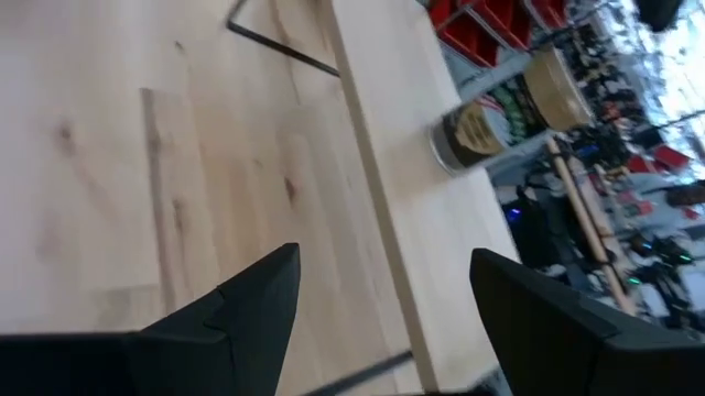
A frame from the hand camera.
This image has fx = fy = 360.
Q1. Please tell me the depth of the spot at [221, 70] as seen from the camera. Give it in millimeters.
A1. 371 mm

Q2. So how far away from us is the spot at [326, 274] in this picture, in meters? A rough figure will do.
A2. 0.37 m

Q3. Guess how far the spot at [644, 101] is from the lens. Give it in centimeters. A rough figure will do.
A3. 307 cm

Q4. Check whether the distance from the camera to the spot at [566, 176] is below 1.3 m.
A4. no

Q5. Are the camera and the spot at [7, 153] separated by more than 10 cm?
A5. yes

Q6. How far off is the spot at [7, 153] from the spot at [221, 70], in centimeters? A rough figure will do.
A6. 20 cm

